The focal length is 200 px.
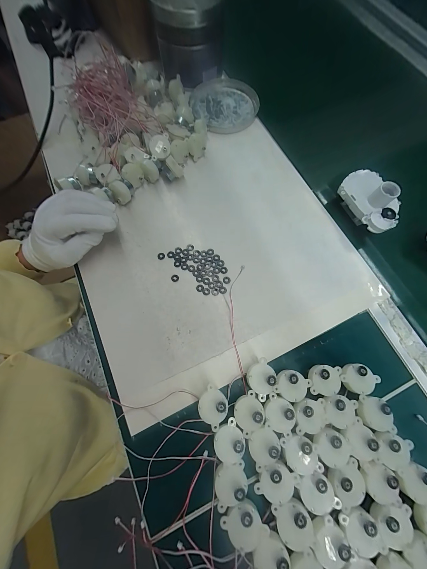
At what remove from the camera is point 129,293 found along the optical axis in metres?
0.280

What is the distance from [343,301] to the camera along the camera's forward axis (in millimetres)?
285

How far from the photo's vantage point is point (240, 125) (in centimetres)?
38.1

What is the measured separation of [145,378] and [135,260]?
6.29 inches

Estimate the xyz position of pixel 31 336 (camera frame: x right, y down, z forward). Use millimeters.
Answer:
(-192, 55, 214)

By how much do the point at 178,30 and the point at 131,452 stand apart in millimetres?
607

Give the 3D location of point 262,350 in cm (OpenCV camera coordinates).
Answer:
(6.3, 8.5, 26.2)

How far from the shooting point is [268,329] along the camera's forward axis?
272mm

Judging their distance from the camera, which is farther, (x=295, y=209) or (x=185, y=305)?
(x=295, y=209)

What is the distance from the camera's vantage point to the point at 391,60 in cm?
36.6

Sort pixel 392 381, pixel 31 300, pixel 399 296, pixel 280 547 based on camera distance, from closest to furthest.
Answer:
pixel 280 547
pixel 31 300
pixel 392 381
pixel 399 296

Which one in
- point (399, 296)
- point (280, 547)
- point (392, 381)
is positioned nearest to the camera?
point (280, 547)

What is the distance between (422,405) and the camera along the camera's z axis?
24.7 centimetres

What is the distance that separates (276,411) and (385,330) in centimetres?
18.8

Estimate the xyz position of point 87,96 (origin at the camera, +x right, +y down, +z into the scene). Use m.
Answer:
(-0.193, -0.288, 0.312)

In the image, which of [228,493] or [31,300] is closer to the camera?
[228,493]

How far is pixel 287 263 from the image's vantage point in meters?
0.305

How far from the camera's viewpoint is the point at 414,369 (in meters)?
0.260

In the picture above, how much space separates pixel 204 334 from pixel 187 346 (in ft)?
0.087

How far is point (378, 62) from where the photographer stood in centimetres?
36.7

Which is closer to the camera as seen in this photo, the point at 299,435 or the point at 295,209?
the point at 299,435

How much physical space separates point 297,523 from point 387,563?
0.088 meters

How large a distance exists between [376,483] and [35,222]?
46.6cm
